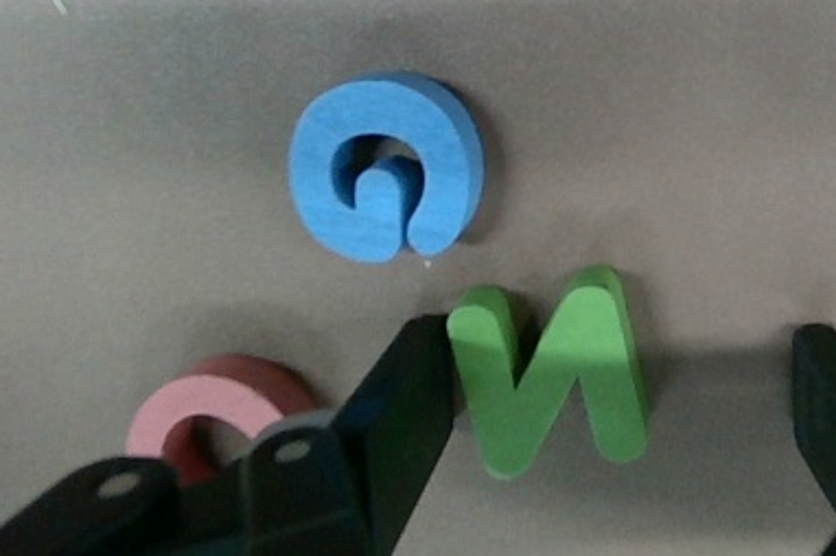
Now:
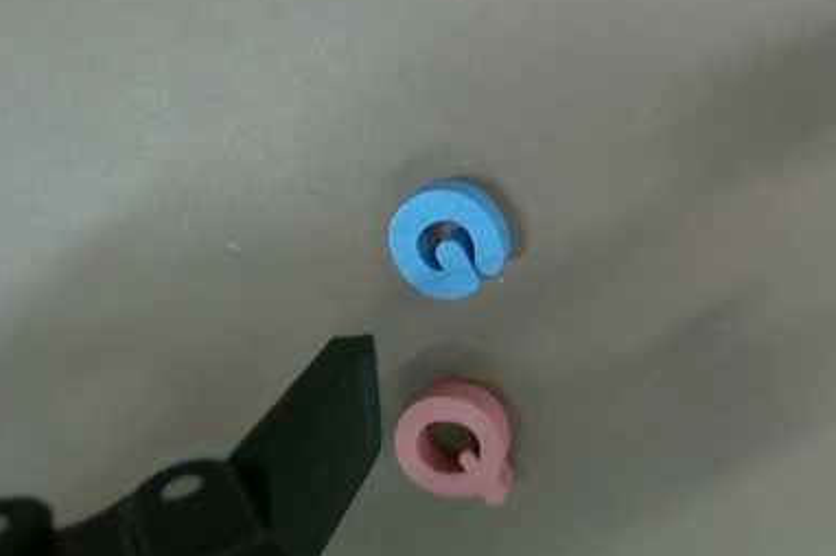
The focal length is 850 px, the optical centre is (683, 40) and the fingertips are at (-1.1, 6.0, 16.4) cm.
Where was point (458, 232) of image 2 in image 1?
[406, 164]
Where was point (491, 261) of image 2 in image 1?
[433, 236]
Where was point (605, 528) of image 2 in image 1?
out of view
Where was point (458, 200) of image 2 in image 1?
[431, 114]
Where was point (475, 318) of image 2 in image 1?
[358, 295]
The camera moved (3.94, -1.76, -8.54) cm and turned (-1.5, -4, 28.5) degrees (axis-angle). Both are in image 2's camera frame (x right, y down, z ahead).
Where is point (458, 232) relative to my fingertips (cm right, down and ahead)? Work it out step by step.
Match in image 1: (406, 164)
Lens distortion: small
Corrected for the turn = (406, 164) rotated by (1.5, 4, -28.5) degrees = (554, 240)
Parallax in x = 554 - 458 = 96 px
Pixels from centre = 554 - 683 = -129 px
Depth = (focal length * move right - pixels from centre * move ahead) / parallax = (850 * 3.94 - (-129) * (-8.54)) / 96 = (3349 - 1101.66) / 96 = 2247.34 / 96 = 23.4 cm
Right of the camera = (x - centre x) * depth / focal length = (458 - 683) * 23.4 / 850 = -6.2 cm
Down from the camera = (y - centre y) * depth / focal length = (232 - 40) * 23.4 / 850 = 5.3 cm
From the fingertips = (right, down, depth) - fingertips = (-6.2, 5.3, 23.4) - (-1.1, 6.0, 16.4) = (-5.1, -0.7, 7.0) cm
Is that point where the fingertips would close? no
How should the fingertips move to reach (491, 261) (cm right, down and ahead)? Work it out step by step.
Match in image 1: (433, 236)
Lens distortion: small
Corrected for the turn = (433, 236) rotated by (1.5, 4, -28.5) degrees = (610, 290)
Parallax in x = 610 - 491 = 119 px
Pixels from centre = 610 - 683 = -73 px
Depth = (focal length * move right - pixels from centre * move ahead) / parallax = (850 * 3.94 - (-73) * (-8.54)) / 119 = (3349 - 623.42) / 119 = 2725.58 / 119 = 22.9 cm
Right of the camera = (x - centre x) * depth / focal length = (491 - 683) * 22.9 / 850 = -5.2 cm
Down from the camera = (y - centre y) * depth / focal length = (261 - 40) * 22.9 / 850 = 6.0 cm
From the fingertips = (right, down, depth) - fingertips = (-5.2, 6.0, 22.9) - (-1.1, 6.0, 16.4) = (-4.1, 0.0, 6.5) cm
Is that point where the fingertips would close? no
